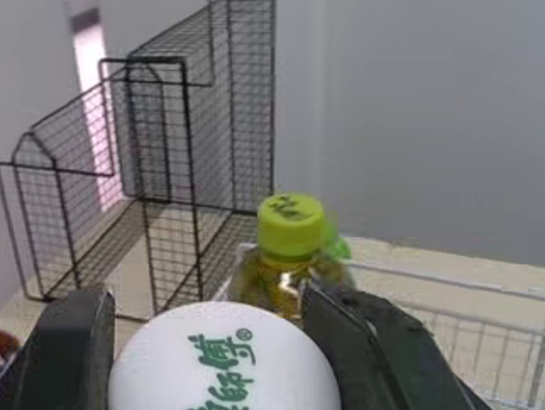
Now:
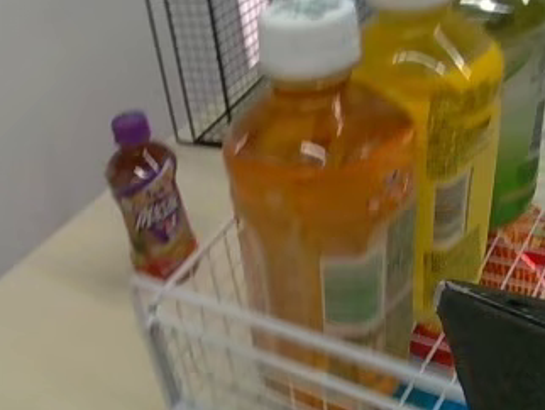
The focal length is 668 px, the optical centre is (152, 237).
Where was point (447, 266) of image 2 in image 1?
out of view
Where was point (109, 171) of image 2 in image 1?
out of view
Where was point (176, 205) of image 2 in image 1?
hidden
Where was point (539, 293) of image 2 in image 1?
out of view
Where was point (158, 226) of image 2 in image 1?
out of view
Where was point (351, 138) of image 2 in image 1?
out of view
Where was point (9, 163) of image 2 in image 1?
out of view
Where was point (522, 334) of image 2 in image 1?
on the gripper
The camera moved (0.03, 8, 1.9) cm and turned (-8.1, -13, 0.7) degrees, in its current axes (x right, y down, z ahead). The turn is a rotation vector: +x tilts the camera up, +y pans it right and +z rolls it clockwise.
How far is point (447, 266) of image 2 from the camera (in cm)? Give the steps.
Same point in image 1: out of view, so can't triangulate
Estimated depth ~ 26.8 cm
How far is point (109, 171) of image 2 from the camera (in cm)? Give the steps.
Same point in image 1: out of view, so can't triangulate
Estimated depth ~ 53.7 cm
